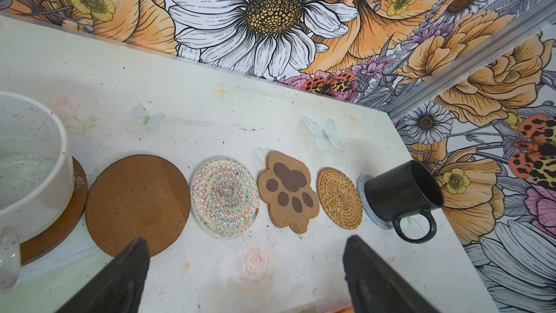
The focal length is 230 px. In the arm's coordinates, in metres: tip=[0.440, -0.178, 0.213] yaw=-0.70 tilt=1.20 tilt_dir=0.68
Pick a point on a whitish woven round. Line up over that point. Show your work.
Whitish woven round: at (223, 185)
Going straight down, the gripper lands at: (157, 294)
Gap right in the image ≈ 0.059 m
Gap up in the image ≈ 0.119 m
Image right, in the arm's axes = (cos(yaw), sin(yaw)) = (cos(-0.70), sin(-0.70)) = (0.765, -0.644)
Image up, in the arm's axes = (-sin(yaw), cos(yaw)) = (0.644, 0.765)
Move = gap right * image right + gap up * image up = 0.059 * (0.765, -0.644) + 0.119 * (0.644, 0.765) = (0.122, 0.053) m
Target = tip + move = (0.440, -0.178) + (0.122, 0.053) = (0.562, -0.125) m
Distance to move = sqrt(0.122^2 + 0.053^2) = 0.133 m
Lined up already (within 0.02 m)? 0.133 >= 0.02, so no
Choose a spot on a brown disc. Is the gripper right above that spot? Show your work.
Brown disc: at (139, 200)
Going straight down, the gripper lands at: (157, 294)
Gap right in the image ≈ -0.042 m
Gap up in the image ≈ 0.080 m
Image right, in the arm's axes = (cos(yaw), sin(yaw)) = (cos(-0.70), sin(-0.70)) = (0.765, -0.644)
Image up, in the arm's axes = (-sin(yaw), cos(yaw)) = (0.644, 0.765)
Move = gap right * image right + gap up * image up = -0.042 * (0.765, -0.644) + 0.080 * (0.644, 0.765) = (0.019, 0.088) m
Target = tip + move = (0.440, -0.178) + (0.019, 0.088) = (0.459, -0.090) m
Distance to move = sqrt(0.019^2 + 0.088^2) = 0.090 m
Lined up (within 0.02 m)? 0.090 >= 0.02, so no
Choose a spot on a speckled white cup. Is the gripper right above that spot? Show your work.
Speckled white cup: at (3, 157)
Going straight down, the gripper lands at: (157, 294)
Gap right in the image ≈ -0.169 m
Gap up in the image ≈ 0.093 m
Image right, in the arm's axes = (cos(yaw), sin(yaw)) = (cos(-0.70), sin(-0.70)) = (0.765, -0.644)
Image up, in the arm's axes = (-sin(yaw), cos(yaw)) = (0.644, 0.765)
Move = gap right * image right + gap up * image up = -0.169 * (0.765, -0.644) + 0.093 * (0.644, 0.765) = (-0.069, 0.180) m
Target = tip + move = (0.440, -0.178) + (-0.069, 0.180) = (0.371, 0.002) m
Distance to move = sqrt((-0.069)^2 + 0.180^2) = 0.193 m
Lined up (within 0.02 m)? 0.193 >= 0.02, so no
